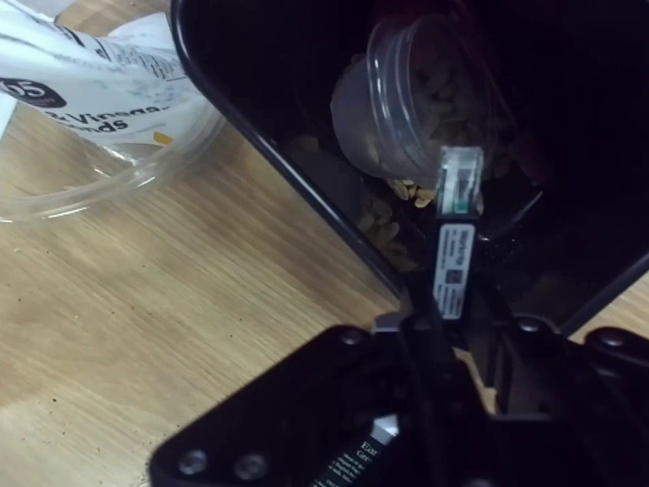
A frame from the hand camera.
Q1. How far is the spot at pixel (602, 333) located from the spot at pixel (28, 195)?
(A) 0.788 m
(B) 0.558 m
(C) 0.396 m
A1. (C) 0.396 m

Q2. Give me the depth of the spot at pixel (62, 314).
(A) 0.265 m
(B) 0.183 m
(C) 0.555 m
(D) 0.384 m
A2. (D) 0.384 m

Q3. What's the depth of the spot at pixel (134, 269) in this frame?
(A) 0.370 m
(B) 0.174 m
A3. (A) 0.370 m

Q4. For this image, determine the depth of the spot at pixel (132, 120).
(A) 0.265 m
(B) 0.570 m
A4. (A) 0.265 m

Q5. Judging by depth only, is the spot at pixel (7, 329) nearer to the viewer than the spot at pixel (602, 333)?
(A) No
(B) Yes
A5. (A) No

Q6. What's the depth to the spot at pixel (28, 195)?
(A) 0.385 m
(B) 0.101 m
(C) 0.197 m
A6. (A) 0.385 m

